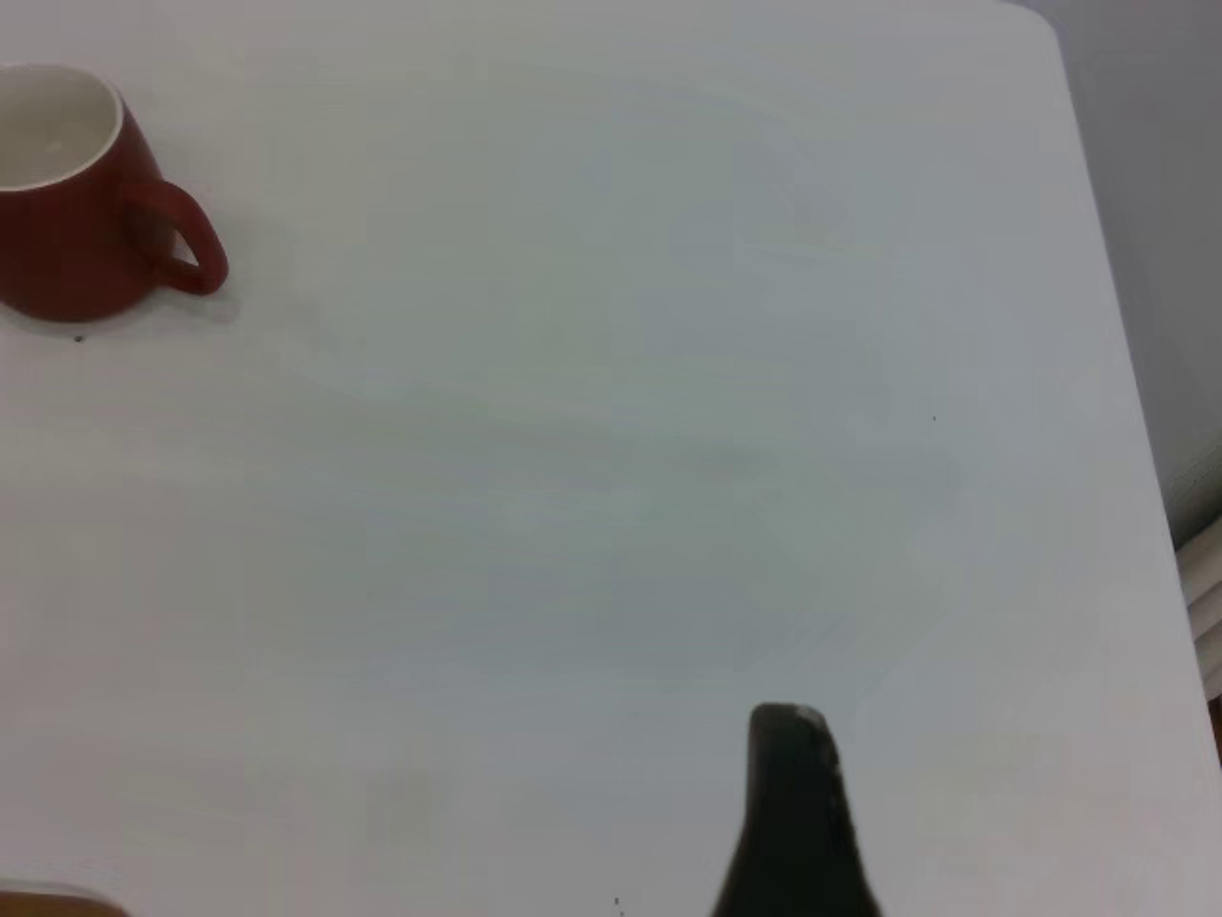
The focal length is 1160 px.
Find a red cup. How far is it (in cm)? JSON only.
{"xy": [77, 201], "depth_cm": 48.3}
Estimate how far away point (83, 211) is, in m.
0.488
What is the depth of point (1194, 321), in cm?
91.6
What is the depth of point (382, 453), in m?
0.533
